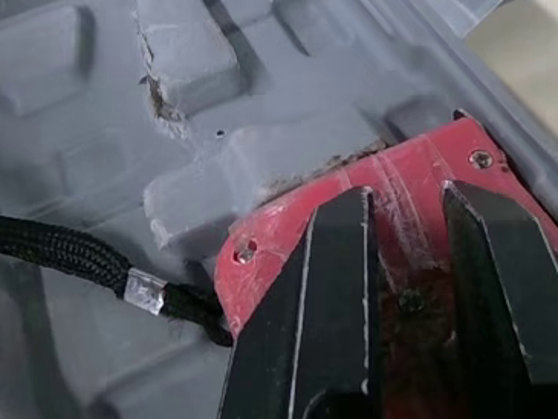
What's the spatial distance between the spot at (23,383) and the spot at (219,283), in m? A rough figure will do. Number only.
0.03
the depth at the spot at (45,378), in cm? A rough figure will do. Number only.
11
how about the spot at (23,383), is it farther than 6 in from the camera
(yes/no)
no
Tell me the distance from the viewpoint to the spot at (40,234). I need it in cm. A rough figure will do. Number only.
12
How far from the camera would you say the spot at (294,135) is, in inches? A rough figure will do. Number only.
4
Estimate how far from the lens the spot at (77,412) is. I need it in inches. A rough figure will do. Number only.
4
